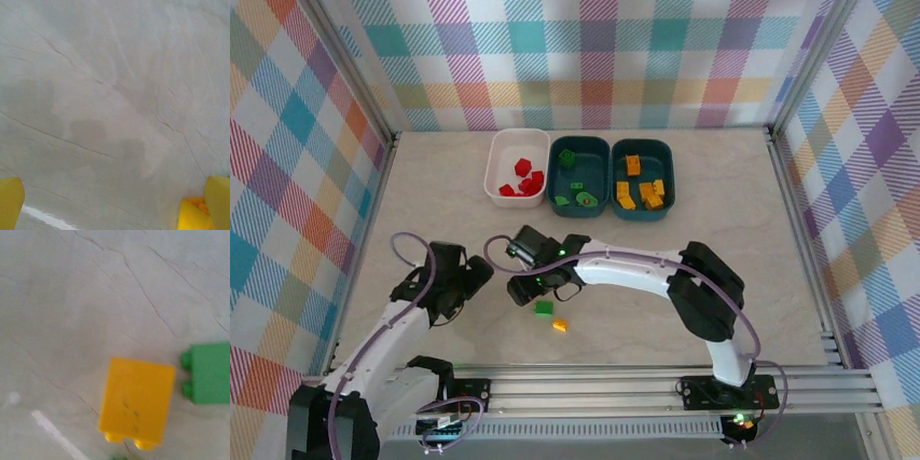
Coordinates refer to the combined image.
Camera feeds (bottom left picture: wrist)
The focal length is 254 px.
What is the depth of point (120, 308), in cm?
15.4
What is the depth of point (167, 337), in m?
0.148
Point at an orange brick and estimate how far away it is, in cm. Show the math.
Location: (136, 403)
Edges: (129, 438), (144, 361)
Span in the image = √((144 - 129)² + (438 - 361)²) = 78 px
Real span ≈ 3.8 cm
Depth = focal length × real span / span in the image = 254 × 3.8 / 78 = 12.4 cm
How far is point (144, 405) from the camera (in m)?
0.121
